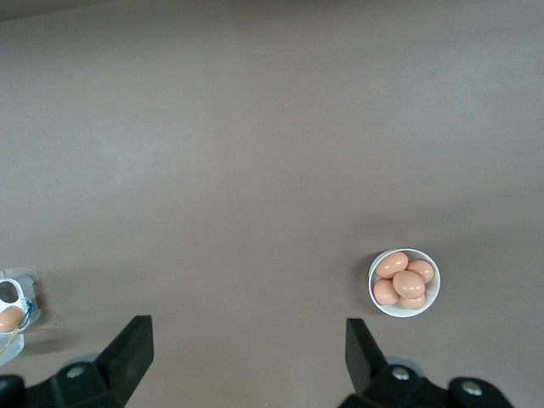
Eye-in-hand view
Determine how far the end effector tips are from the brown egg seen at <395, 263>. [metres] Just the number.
0.436
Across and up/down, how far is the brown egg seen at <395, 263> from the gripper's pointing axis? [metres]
right 0.215, then down 0.080
